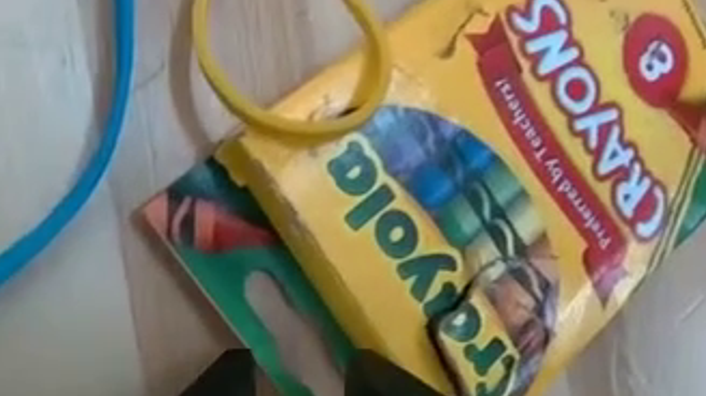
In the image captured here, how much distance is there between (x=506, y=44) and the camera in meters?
0.12

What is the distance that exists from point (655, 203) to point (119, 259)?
0.10 meters

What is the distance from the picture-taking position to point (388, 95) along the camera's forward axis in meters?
0.11

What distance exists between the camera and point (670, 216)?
0.465 ft

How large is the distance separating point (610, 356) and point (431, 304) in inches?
2.60

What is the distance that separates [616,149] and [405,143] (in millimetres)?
44

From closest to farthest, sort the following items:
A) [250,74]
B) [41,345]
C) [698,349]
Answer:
1. [41,345]
2. [250,74]
3. [698,349]

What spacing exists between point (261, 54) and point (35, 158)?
0.134ft

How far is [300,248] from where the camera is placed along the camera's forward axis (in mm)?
103

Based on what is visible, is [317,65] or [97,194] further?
[317,65]

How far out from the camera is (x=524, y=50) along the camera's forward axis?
12.5 cm

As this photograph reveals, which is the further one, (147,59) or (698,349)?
(698,349)

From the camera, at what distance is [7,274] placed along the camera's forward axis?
87mm

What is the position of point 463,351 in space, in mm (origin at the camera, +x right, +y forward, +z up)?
(17, 110, -24)

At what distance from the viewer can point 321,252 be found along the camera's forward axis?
102mm

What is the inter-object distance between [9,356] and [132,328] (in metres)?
0.02

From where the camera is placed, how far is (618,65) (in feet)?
0.45

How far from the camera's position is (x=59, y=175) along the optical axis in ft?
0.31

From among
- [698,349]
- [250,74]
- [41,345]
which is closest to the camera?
[41,345]

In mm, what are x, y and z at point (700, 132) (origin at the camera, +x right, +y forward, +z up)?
(65, 147, 12)

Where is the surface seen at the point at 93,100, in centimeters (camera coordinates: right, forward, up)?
(-3.8, 9.9, 1.5)

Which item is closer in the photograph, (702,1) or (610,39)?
(610,39)

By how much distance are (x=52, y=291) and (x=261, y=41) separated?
5.3cm
